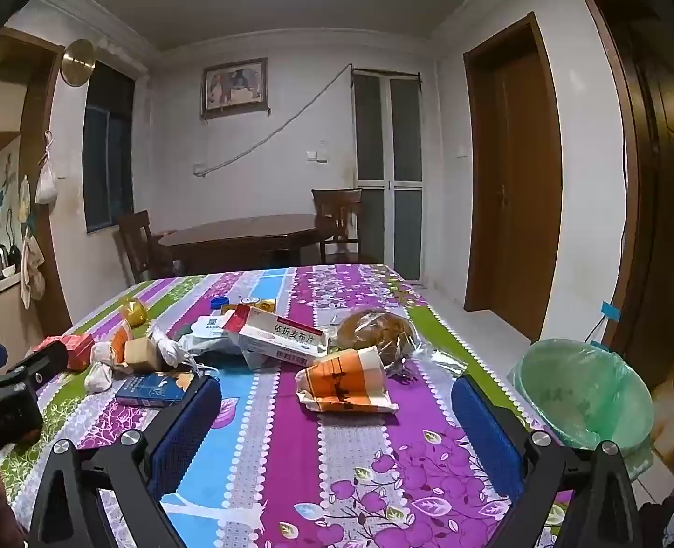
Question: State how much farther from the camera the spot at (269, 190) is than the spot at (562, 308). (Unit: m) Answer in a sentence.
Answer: The spot at (269, 190) sits deeper in the scene than the spot at (562, 308), by 1.20 m.

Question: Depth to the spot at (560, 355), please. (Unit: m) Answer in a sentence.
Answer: From where the picture was taken, the spot at (560, 355) is about 0.35 m away.

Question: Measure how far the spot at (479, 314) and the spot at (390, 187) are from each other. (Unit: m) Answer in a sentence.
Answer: Taking depth into account, the spot at (479, 314) and the spot at (390, 187) are 1.41 m apart.

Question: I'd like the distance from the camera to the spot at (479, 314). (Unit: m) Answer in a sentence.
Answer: The camera is separated from the spot at (479, 314) by 2.19 m.

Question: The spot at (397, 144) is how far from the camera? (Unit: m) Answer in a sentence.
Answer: In this image, the depth of the spot at (397, 144) is roughly 2.51 m.

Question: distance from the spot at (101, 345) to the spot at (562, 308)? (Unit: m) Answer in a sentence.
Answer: The Euclidean distance from the spot at (101, 345) to the spot at (562, 308) measures 1.81 m.

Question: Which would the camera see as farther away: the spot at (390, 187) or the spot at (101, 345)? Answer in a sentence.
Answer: Between the spot at (390, 187) and the spot at (101, 345), the object deeper in the scene is the spot at (390, 187).

